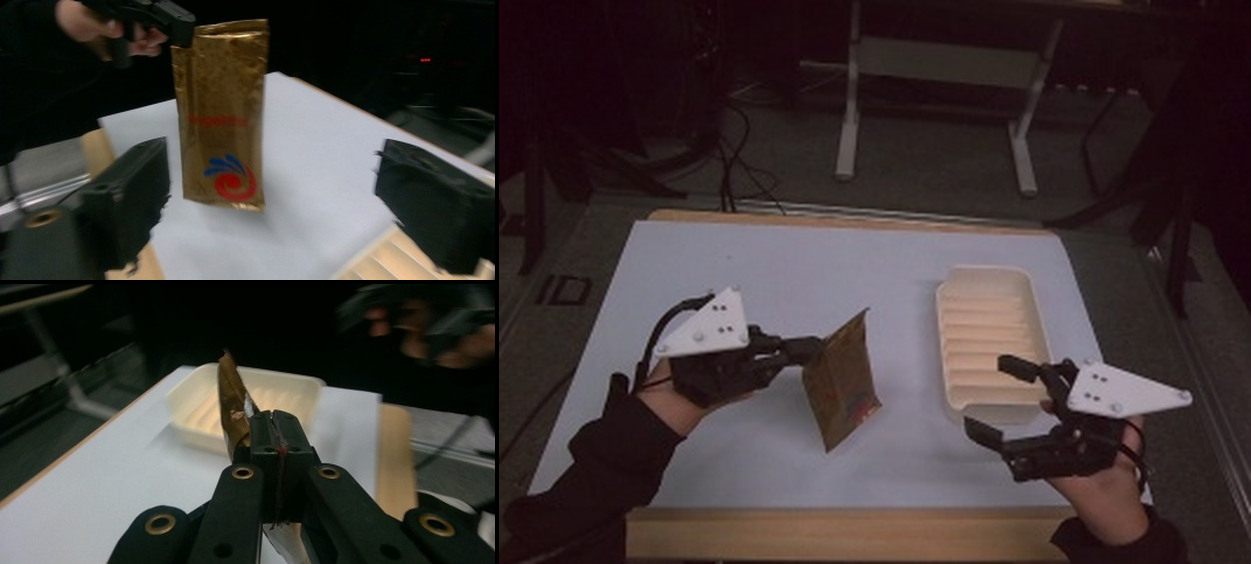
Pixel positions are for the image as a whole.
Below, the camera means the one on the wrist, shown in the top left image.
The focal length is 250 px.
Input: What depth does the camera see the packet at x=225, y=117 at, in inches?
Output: 9.4 inches
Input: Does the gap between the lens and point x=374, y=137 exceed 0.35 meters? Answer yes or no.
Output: yes
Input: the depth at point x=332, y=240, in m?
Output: 0.317 meters
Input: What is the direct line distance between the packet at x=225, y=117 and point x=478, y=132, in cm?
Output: 204.6 centimeters
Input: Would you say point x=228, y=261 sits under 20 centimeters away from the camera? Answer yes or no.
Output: no
